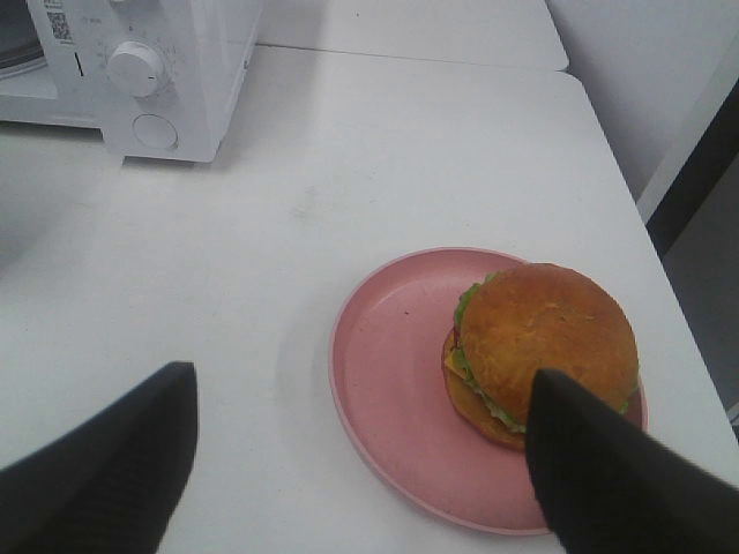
Along the approach axis, how far is the pink plate at (381, 380) ahead of the jaws?
1. 12.0 cm
2. 22.9 cm
Answer: 2. 22.9 cm
Should the TCP slide left or right to align with the burger at (543, 346)?
1. left
2. right
Answer: 2. right
How far to go forward till I'm level with the burger at (543, 346)?
1. 16.7 cm
2. 9.1 cm
3. 5.0 cm
Answer: 1. 16.7 cm
The pink plate at (381, 380) sits on which side of the fingers, left or right?
1. right
2. left
Answer: 1. right
